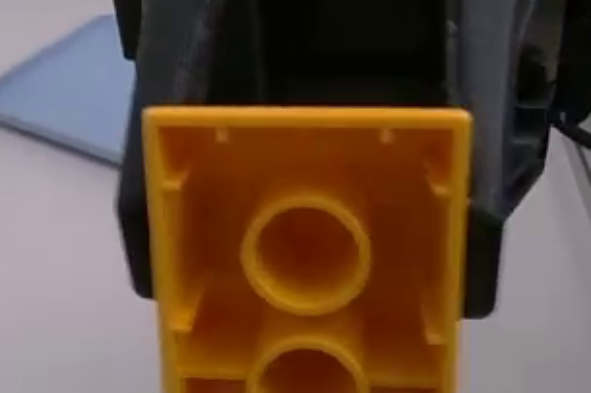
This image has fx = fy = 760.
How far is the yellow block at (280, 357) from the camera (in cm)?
7.5
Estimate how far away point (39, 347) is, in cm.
39.3
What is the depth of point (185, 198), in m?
0.08
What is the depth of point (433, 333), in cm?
7.4
